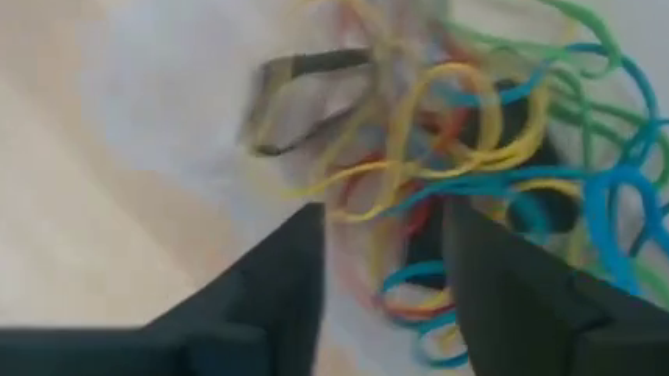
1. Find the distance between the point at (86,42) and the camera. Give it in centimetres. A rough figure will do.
20 centimetres
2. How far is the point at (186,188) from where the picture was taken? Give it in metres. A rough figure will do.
0.20 metres
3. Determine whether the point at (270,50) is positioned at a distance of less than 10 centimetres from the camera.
no
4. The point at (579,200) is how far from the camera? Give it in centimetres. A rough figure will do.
16 centimetres
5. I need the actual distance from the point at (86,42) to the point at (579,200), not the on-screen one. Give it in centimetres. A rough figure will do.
19 centimetres
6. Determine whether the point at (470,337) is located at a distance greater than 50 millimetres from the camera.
yes
